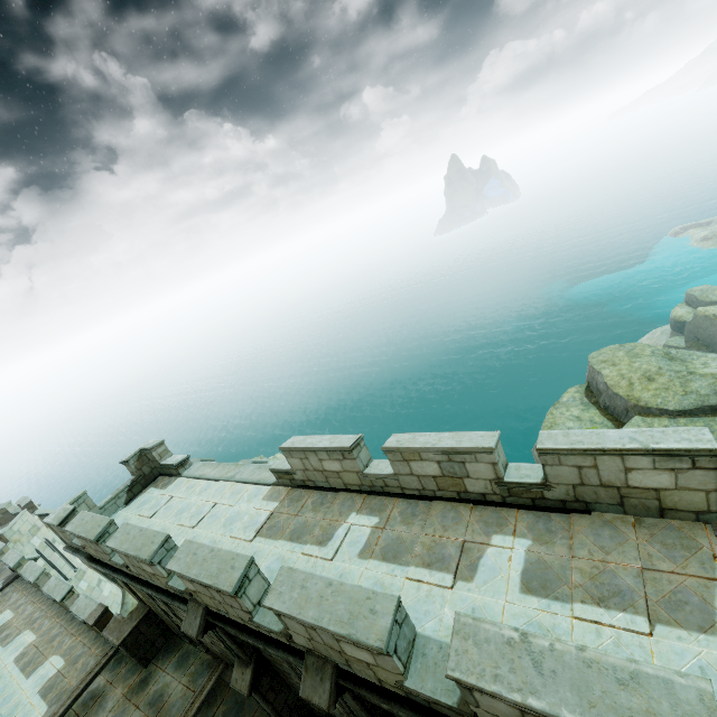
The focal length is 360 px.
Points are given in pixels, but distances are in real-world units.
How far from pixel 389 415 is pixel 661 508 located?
57179 millimetres

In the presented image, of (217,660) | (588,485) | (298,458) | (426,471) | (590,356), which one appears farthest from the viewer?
(590,356)

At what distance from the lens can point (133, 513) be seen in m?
12.6

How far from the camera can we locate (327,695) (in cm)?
536

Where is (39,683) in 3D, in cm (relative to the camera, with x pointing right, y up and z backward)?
(-1237, -1263, -1391)

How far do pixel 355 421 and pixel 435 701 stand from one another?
6045 centimetres

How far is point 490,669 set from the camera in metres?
3.74

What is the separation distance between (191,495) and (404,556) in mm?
8449

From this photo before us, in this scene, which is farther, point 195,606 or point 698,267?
point 698,267

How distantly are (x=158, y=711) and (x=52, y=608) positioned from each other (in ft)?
37.7

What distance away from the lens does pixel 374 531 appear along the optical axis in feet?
25.2

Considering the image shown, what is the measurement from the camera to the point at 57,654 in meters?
14.9

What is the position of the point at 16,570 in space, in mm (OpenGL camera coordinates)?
(-19019, -11797, -19922)

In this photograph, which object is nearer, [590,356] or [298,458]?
[298,458]

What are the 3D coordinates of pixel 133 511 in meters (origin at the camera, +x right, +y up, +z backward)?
(-7.96, -5.42, -12.71)

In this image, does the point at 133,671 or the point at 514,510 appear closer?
the point at 514,510

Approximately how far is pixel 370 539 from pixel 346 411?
62.7 meters

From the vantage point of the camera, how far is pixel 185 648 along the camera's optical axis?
40.8 feet

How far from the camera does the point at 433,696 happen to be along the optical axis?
4410 mm

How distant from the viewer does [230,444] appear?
77438mm

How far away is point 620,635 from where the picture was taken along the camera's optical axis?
4594 millimetres

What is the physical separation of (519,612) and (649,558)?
2.04 metres

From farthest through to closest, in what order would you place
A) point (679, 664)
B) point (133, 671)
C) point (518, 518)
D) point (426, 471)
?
point (133, 671), point (426, 471), point (518, 518), point (679, 664)
